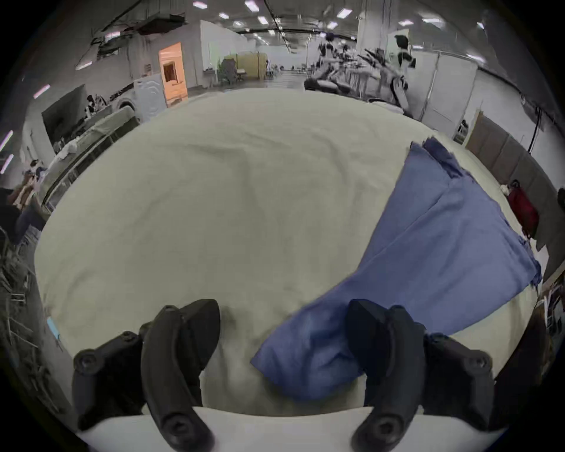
### Give me the depth of point (404, 121). In mm, please. Answer in a sentence.
The camera sees point (404, 121) at a depth of 532 mm.

### Does point (308, 111) lie farther from the camera than point (401, 246)? Answer yes or no.
yes

### How far away from the viewer does point (264, 318) sit? In mm, please. Answer in a sentence.
Measured from the camera, point (264, 318) is 99 mm away.

